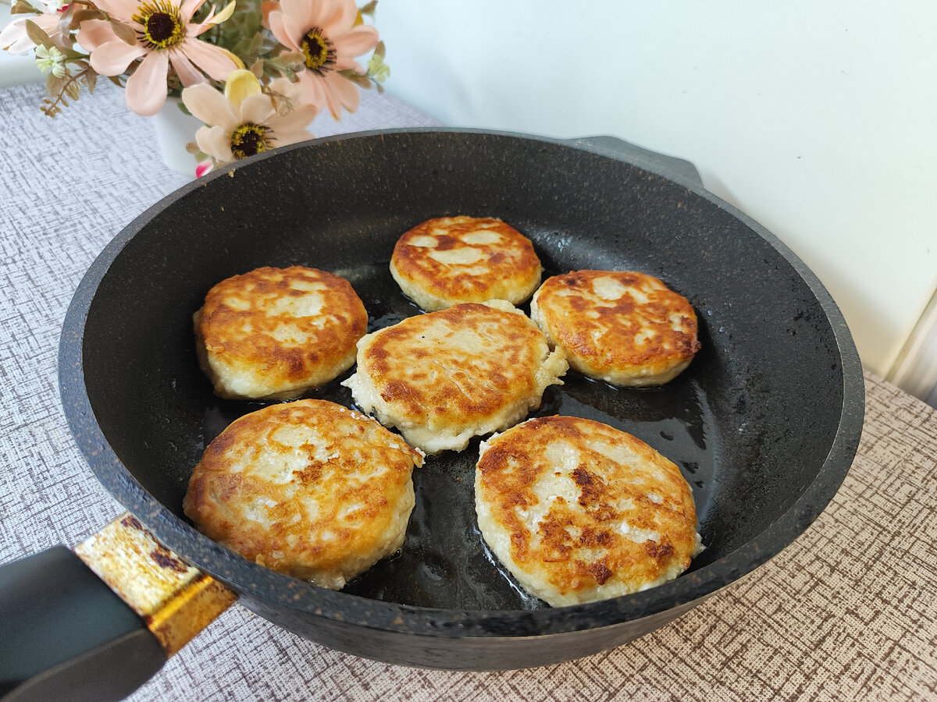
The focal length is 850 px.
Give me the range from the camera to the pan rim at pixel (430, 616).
24.0 cm from the camera.
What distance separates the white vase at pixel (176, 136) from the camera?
Depth: 49.3 cm.
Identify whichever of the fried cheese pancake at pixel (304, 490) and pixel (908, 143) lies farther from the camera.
Pixel (908, 143) is more distant.
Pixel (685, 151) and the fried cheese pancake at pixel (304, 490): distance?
Roughly 27.7 cm in a straight line.
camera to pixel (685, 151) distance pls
It's about 45.9 cm away.
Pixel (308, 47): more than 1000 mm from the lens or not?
No.
